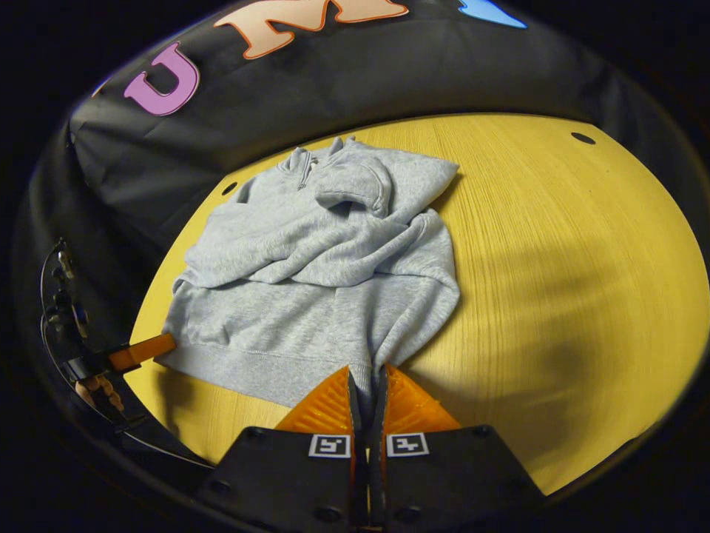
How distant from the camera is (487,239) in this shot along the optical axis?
195mm

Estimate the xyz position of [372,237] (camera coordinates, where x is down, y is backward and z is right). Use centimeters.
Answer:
(-2.6, -19.2, 1.4)

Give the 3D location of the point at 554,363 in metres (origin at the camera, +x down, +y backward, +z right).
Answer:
(0.078, -0.112, 0.142)

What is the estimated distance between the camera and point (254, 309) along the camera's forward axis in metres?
0.22

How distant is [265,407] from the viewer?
16.8cm

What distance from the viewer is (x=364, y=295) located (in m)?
0.18

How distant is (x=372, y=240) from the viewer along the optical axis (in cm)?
19.2

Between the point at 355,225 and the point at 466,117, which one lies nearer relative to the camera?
the point at 355,225

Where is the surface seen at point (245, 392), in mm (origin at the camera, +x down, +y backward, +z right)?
(126, -169, -101)

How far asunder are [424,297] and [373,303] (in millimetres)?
39

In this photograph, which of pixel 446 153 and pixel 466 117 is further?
pixel 466 117

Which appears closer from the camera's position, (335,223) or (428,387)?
(428,387)

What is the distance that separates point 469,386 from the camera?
0.431 feet

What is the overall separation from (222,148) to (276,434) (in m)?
0.69

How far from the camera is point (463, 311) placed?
0.17 meters

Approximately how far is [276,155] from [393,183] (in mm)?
458

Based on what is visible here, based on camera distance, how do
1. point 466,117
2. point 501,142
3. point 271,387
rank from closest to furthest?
1. point 271,387
2. point 501,142
3. point 466,117

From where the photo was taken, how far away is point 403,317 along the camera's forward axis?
0.16 metres

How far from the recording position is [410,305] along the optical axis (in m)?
0.17

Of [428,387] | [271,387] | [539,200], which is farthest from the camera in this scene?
[539,200]

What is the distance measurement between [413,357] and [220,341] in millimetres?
191

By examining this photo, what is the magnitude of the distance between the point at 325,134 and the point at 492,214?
17.92 inches

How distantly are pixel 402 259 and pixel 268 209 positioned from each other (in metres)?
0.21
